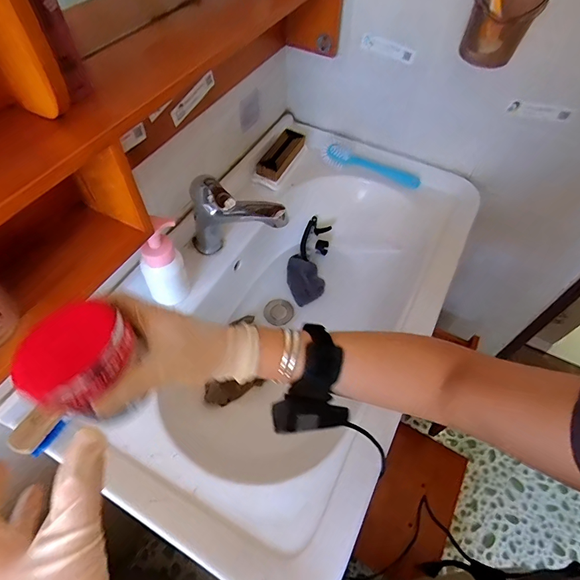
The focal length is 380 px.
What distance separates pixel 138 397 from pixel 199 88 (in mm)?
490

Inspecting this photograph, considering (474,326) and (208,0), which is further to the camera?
(474,326)

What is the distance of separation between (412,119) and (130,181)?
66.8cm

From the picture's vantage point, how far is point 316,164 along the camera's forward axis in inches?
32.26

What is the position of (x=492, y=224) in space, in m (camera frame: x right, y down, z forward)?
(0.553, -0.178, 1.045)

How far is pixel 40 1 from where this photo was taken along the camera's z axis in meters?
0.309

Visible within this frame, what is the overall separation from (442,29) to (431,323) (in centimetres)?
57.9

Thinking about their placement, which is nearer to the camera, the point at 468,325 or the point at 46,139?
the point at 46,139

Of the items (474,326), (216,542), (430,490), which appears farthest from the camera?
(474,326)

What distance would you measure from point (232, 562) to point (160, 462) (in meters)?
0.150

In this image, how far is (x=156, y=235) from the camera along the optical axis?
547 millimetres

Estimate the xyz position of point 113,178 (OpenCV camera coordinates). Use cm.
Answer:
(-17.9, -11.3, 39.0)

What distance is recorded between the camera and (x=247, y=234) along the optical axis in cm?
71.7

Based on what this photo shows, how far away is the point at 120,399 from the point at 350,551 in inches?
13.10

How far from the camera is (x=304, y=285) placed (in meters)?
0.783

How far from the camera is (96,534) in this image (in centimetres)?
18.3

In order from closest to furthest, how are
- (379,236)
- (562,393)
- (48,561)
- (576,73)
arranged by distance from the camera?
(48,561) < (562,393) < (576,73) < (379,236)

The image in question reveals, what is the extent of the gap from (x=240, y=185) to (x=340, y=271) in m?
0.300

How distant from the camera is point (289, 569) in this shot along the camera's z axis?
0.433m

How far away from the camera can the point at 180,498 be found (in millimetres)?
474

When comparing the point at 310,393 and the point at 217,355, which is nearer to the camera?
the point at 217,355

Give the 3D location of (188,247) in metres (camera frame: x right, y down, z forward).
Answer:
(-0.182, -0.076, 0.688)

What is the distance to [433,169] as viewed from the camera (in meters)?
0.793
